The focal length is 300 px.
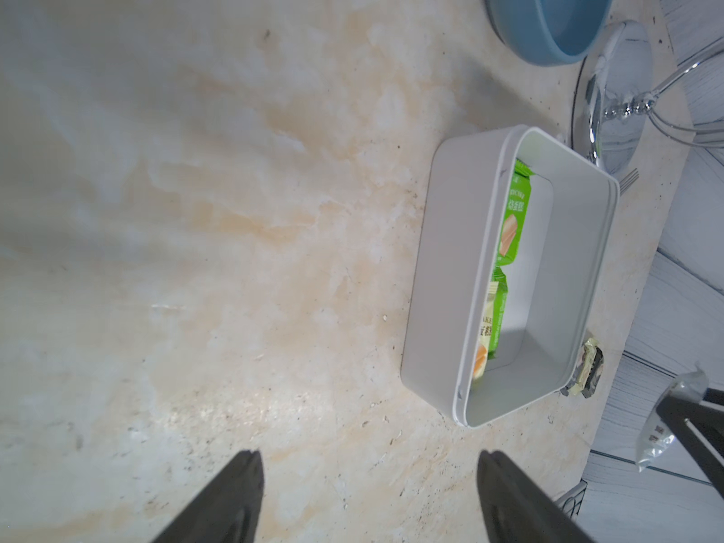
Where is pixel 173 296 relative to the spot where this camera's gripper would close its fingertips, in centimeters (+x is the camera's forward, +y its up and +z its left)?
(4.2, 4.3, 8.4)

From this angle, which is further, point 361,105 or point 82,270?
point 361,105

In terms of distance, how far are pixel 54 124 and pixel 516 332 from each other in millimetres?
366

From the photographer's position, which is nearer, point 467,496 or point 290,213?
point 290,213

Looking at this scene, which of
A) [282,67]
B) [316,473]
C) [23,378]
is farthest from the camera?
[316,473]

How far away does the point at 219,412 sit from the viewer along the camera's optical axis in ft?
0.515

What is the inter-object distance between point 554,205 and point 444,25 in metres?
0.193

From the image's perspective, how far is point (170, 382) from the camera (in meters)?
0.141

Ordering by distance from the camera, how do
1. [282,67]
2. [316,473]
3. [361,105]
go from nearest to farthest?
[282,67]
[361,105]
[316,473]

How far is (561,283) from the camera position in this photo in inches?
11.50

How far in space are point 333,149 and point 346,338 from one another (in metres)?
0.108

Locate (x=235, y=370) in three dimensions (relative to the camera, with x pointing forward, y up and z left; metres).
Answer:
(0.158, -0.050, 0.067)

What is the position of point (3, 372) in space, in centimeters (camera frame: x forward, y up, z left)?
(10.8, -3.4, 13.1)

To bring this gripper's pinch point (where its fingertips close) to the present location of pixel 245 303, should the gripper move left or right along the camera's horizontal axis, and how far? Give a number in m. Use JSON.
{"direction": "left", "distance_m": 0.059}

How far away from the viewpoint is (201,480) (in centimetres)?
15.8

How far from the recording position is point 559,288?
29.4cm

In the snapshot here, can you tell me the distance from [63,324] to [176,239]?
5.0 cm

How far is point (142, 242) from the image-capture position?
126 mm

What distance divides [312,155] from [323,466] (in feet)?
0.624

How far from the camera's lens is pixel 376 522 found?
25.5 cm

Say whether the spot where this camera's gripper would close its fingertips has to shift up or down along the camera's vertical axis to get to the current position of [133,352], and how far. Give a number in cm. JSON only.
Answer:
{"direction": "up", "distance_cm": 2.0}

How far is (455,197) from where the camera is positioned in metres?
0.190

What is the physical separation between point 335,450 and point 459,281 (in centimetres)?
13.9

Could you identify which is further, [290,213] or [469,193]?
[469,193]

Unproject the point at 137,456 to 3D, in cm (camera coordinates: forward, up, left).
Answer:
(13.8, -8.2, 10.6)

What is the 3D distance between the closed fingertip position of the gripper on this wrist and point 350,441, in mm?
140

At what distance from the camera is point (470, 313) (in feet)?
0.581
